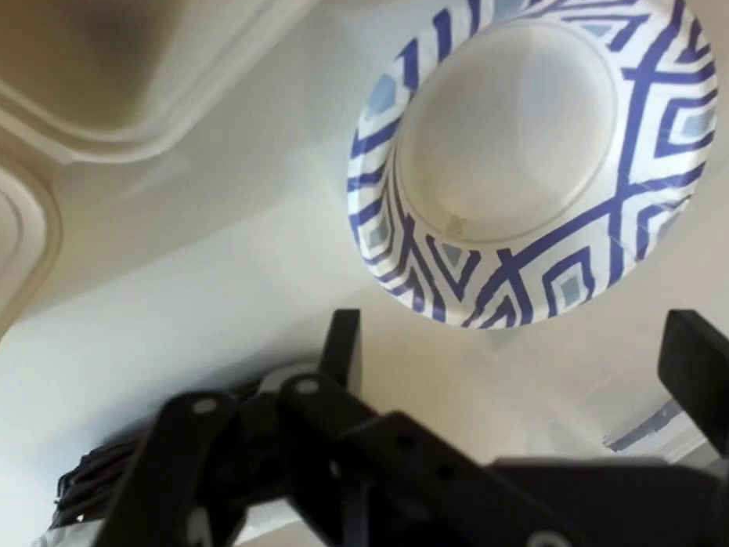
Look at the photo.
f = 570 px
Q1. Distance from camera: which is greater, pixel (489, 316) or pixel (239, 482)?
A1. Pixel (489, 316).

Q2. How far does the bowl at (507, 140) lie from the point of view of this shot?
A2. 9.6 inches.

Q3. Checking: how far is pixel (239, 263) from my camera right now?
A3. 10.2 inches.

